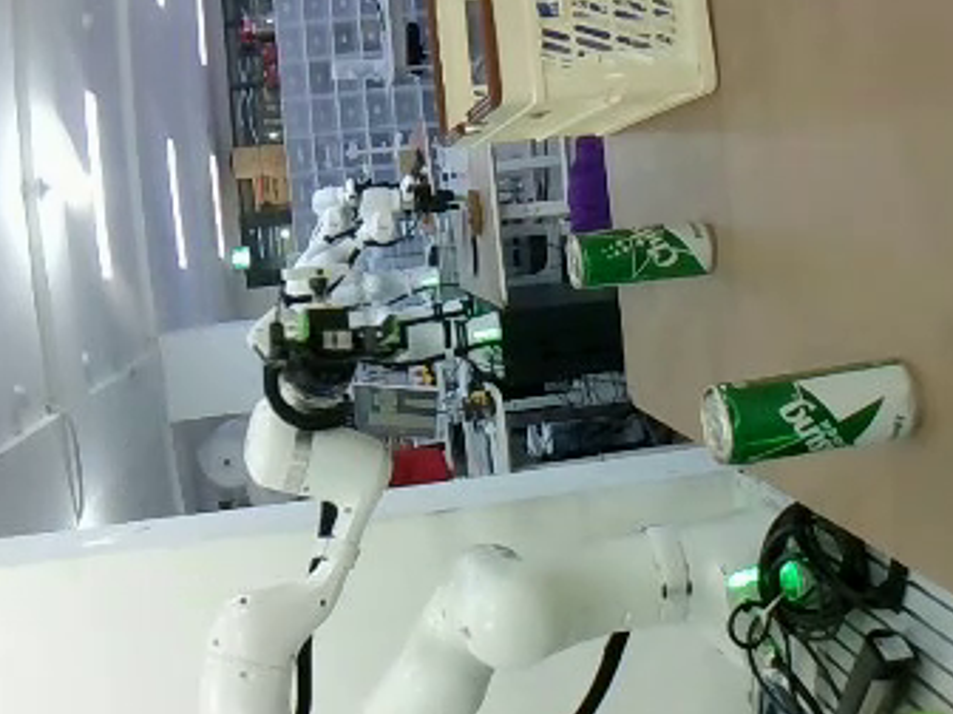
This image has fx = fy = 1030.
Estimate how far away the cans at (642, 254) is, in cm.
97.5
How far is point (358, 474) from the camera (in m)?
1.20
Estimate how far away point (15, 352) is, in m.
3.47
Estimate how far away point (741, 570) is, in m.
1.11
